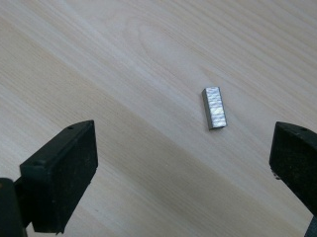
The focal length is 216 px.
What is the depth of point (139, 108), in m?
0.180
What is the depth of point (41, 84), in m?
0.176
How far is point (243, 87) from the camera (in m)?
0.193
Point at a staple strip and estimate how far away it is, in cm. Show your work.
Location: (214, 107)
Edge pixels: (210, 87), (218, 127)
Size in pixels = sqrt((218 - 210)^2 + (127 - 87)^2) = 41 px
Physical size: about 3.4 cm
Depth = focal length * physical size / size in pixels = 216 * 3.4 / 41 = 17.9 cm
